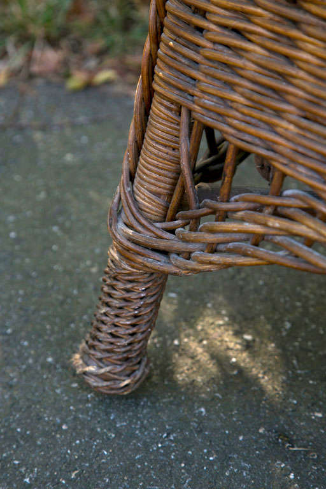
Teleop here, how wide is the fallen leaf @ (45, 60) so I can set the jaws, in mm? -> 50 mm.
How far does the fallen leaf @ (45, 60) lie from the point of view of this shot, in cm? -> 108.9 cm.
